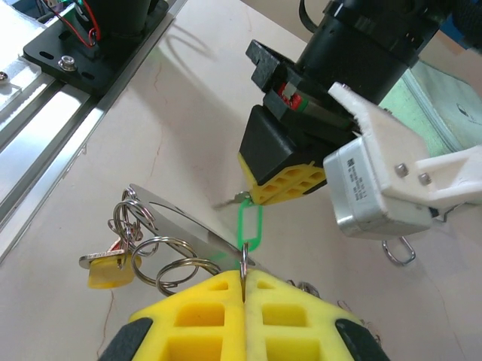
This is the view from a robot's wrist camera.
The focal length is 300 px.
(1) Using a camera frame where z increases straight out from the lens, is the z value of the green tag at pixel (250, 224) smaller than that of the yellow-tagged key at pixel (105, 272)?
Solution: no
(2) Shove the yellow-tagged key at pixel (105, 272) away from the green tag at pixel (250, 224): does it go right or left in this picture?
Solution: left
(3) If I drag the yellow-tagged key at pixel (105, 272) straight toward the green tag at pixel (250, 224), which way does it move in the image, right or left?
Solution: right
